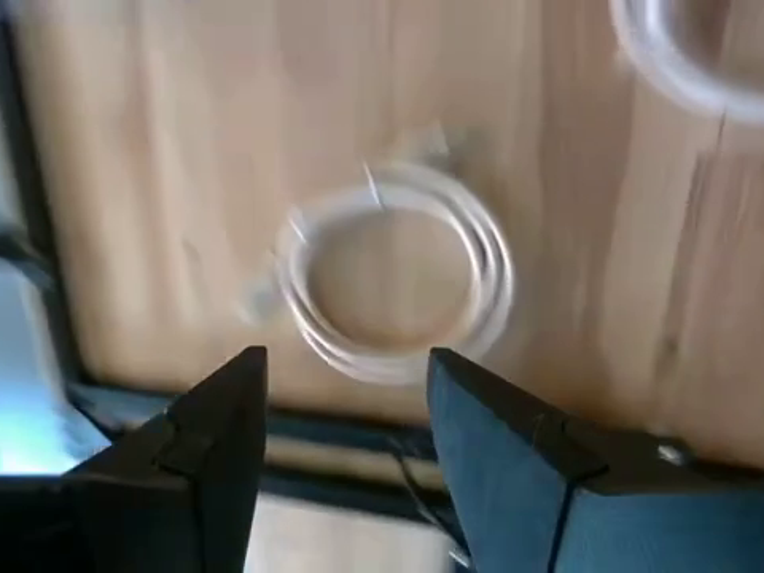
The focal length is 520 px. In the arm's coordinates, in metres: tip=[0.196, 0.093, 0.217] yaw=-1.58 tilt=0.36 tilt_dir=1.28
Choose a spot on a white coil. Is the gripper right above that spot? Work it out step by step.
White coil: at (409, 188)
Going straight down, the gripper lands at: (448, 235)
Error right in the picture ≈ -0.022 m
Error up in the picture ≈ 0.029 m
Picture right, in the arm's axes = (cos(yaw), sin(yaw)) = (cos(-1.58), sin(-1.58)) = (-0.009, -1.000)
Picture up, in the arm's axes = (-sin(yaw), cos(yaw)) = (1.000, -0.009)
Move = error right * picture right + error up * picture up = -0.022 * (-0.009, -1.000) + 0.029 * (1.000, -0.009) = (0.029, 0.022) m
New position = tip + move = (0.196, 0.093) + (0.029, 0.022) = (0.225, 0.115) m
Distance to move = sqrt(0.029^2 + 0.022^2) = 0.036 m
Lined up (within 0.02 m)? 0.036 >= 0.02, so no
